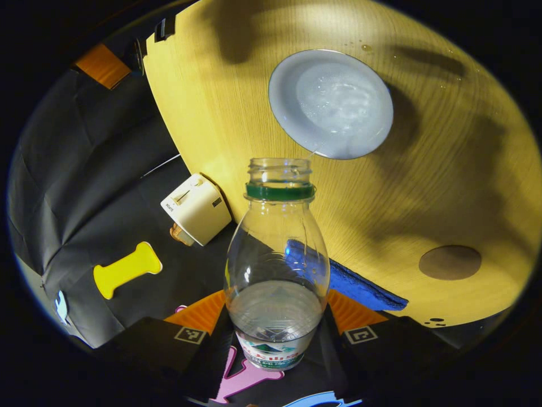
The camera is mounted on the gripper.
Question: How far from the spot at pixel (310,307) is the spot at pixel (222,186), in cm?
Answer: About 42.8 centimetres, straight-line.

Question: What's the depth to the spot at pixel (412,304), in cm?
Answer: About 26.2 centimetres.

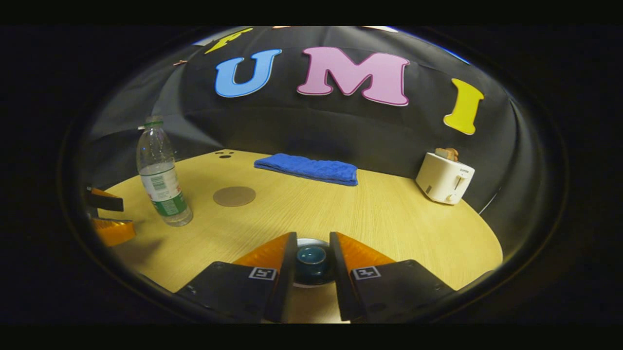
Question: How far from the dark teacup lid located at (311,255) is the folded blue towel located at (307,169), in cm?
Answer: About 44.5 centimetres, straight-line.

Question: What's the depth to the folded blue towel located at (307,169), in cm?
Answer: About 54.3 centimetres.

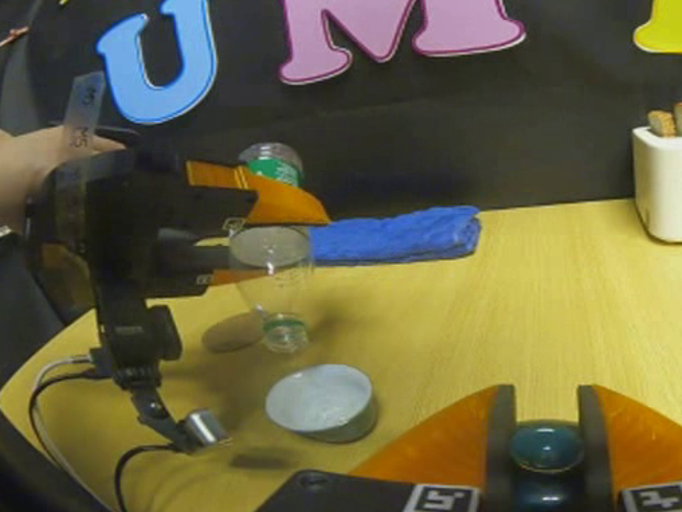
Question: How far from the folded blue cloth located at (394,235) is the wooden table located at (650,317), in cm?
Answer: About 44.6 centimetres, straight-line.

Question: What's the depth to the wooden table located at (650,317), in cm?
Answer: About 32.7 centimetres.

